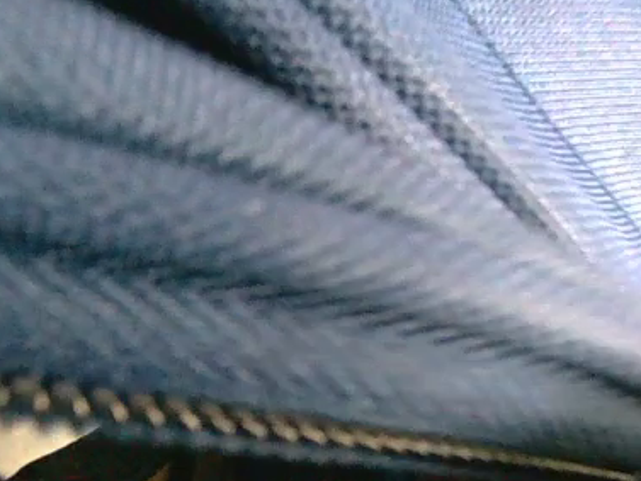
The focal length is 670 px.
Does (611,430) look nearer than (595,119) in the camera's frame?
Yes

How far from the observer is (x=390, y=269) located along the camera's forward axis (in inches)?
2.46

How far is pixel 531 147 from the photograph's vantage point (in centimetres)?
8.4

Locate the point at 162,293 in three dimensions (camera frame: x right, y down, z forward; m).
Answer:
(-0.014, 0.005, 0.057)

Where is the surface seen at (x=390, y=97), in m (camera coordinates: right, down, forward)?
(0.007, -0.015, 0.070)

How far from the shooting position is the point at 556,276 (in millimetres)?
75

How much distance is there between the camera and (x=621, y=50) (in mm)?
97

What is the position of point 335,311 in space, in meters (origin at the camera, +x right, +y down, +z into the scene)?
(0.001, 0.007, 0.061)

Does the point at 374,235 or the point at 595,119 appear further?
the point at 595,119

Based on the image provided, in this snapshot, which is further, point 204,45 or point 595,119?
point 595,119

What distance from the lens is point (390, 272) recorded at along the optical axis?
0.062 m

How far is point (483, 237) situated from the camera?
0.071m

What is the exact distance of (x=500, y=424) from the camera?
6.2 cm

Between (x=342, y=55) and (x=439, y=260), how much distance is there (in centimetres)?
2.3

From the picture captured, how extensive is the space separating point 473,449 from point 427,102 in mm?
36

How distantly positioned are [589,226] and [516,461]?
0.038m

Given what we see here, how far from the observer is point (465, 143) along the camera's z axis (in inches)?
2.93

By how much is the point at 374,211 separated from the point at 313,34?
1.8 centimetres

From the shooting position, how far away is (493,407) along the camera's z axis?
0.206 feet

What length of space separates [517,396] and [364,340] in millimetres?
17
